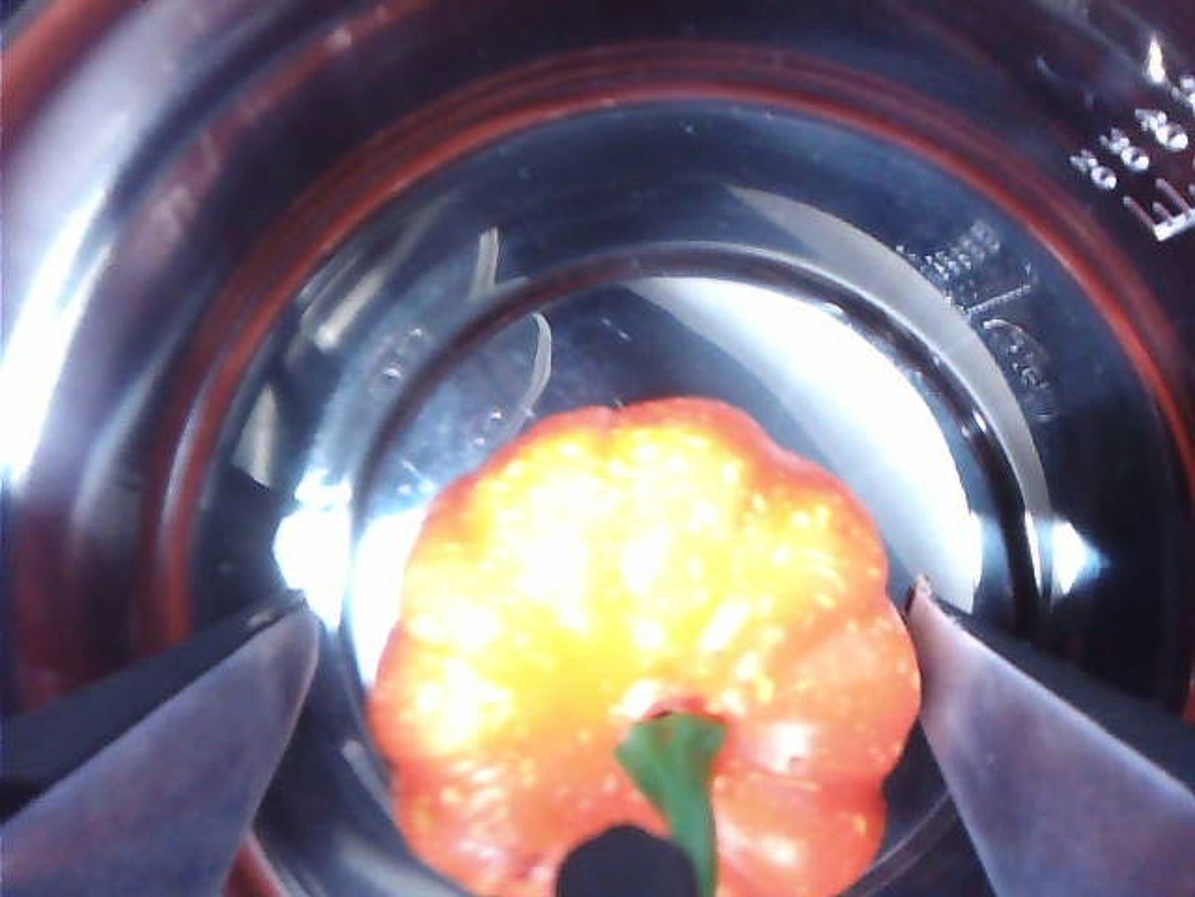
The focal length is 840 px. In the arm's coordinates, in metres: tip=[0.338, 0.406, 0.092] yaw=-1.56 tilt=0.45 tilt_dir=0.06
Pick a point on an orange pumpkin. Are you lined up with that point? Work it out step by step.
Orange pumpkin: pixel (635, 563)
Spot straight below the gripper: (611, 608)
Gap right in the picture ≈ 0.003 m
Gap up in the picture ≈ 0.009 m
Picture right, in the arm's axes = (cos(yaw), sin(yaw)) = (cos(-1.56), sin(-1.56)) = (0.011, -1.000)
Picture up, in the arm's axes = (-sin(yaw), cos(yaw)) = (1.000, 0.011)
Move = gap right × picture right + gap up × picture up = 0.003 × (0.011, -1.000) + 0.009 × (1.000, 0.011) = (0.009, -0.003) m
Goal = tip + move = (0.338, 0.406) + (0.009, -0.003) = (0.347, 0.403) m
Length of the move = √(0.009² + (-0.003)²) = 0.009 m
Lined up (within 0.02 m)? 0.009 < 0.02, so yes
